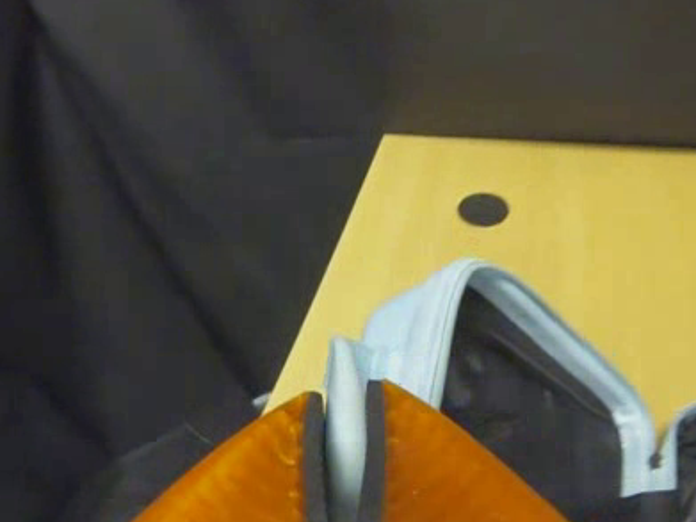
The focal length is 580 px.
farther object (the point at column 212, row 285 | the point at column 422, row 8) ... the point at column 212, row 285
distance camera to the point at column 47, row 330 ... 26.4 in
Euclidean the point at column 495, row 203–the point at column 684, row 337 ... 10.0 in
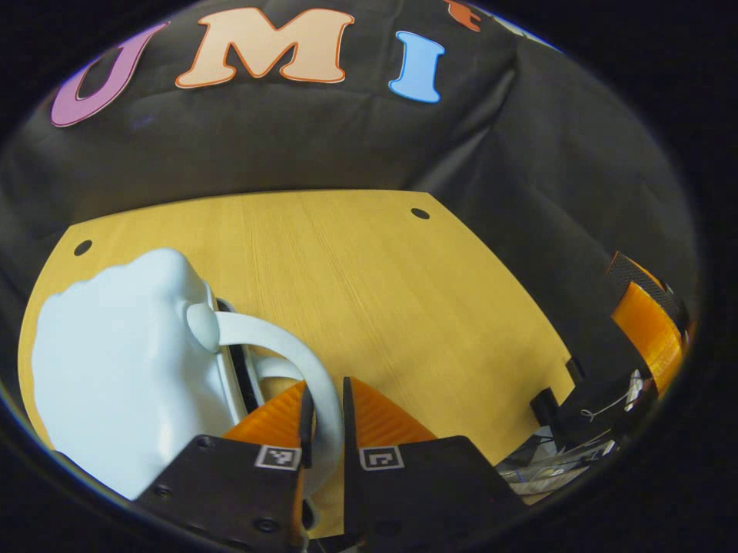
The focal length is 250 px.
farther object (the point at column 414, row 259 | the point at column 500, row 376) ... the point at column 414, row 259
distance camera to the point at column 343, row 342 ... 12.5 in
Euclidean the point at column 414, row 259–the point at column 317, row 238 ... 7.8 in
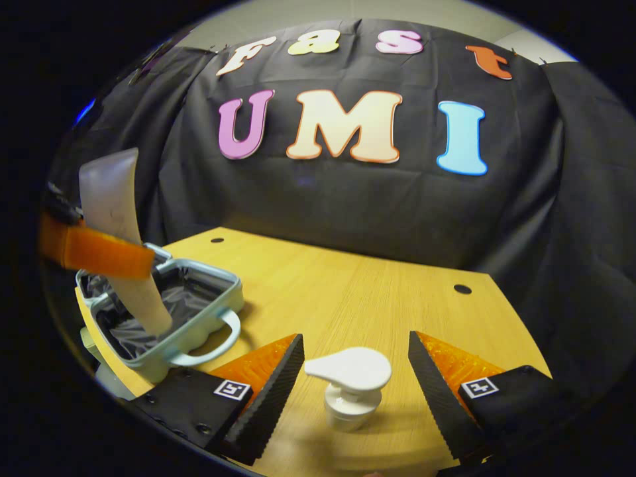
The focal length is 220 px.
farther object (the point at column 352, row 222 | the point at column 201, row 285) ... the point at column 352, row 222
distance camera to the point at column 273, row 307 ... 17.3 in
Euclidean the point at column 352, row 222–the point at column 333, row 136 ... 13.6 in
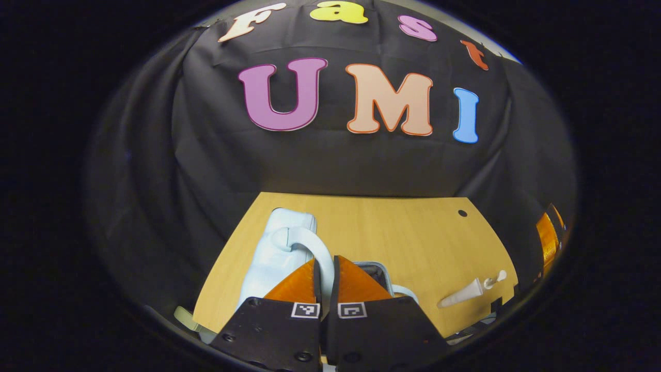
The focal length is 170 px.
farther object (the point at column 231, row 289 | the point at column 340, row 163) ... the point at column 340, row 163
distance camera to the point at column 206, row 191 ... 26.6 in
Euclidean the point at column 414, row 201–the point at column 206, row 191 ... 40.3 in
